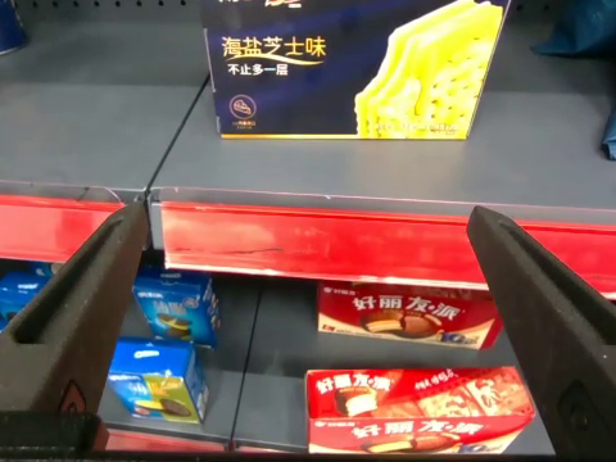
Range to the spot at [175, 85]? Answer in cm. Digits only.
34.5

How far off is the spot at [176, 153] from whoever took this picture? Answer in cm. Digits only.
28.1

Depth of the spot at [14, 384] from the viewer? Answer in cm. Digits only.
6.4

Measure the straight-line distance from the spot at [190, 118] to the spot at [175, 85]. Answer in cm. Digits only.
5.5

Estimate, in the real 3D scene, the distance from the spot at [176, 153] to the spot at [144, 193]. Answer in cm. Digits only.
4.2

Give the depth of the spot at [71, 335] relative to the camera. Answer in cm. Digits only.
7.4

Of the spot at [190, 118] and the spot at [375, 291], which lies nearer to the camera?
spot at [190, 118]

